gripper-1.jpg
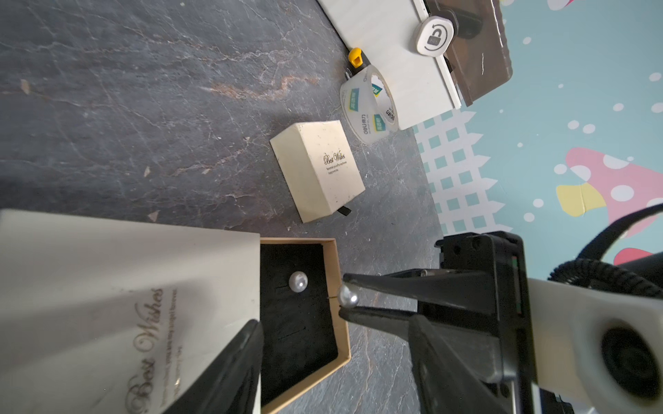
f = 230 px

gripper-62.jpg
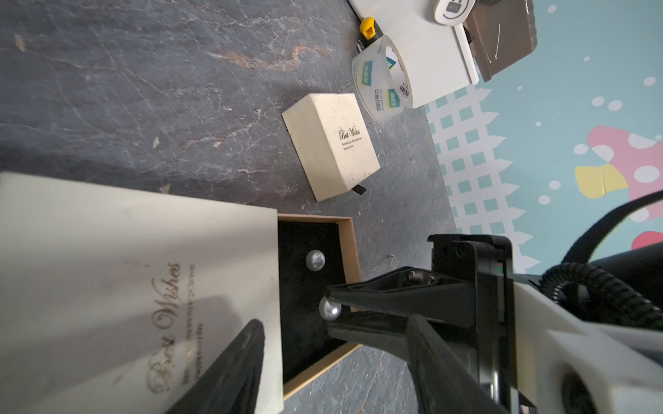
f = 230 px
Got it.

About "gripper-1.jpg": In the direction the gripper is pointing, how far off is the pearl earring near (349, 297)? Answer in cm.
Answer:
3.0
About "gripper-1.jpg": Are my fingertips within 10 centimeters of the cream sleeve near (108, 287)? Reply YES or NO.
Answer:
YES
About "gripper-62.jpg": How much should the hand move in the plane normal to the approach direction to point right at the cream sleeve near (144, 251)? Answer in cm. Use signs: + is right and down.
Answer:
(-6.8, -3.6)
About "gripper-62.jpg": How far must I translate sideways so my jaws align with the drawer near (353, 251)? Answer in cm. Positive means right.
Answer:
+1.6
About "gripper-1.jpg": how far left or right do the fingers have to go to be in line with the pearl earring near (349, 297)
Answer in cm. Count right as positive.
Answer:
+0.9
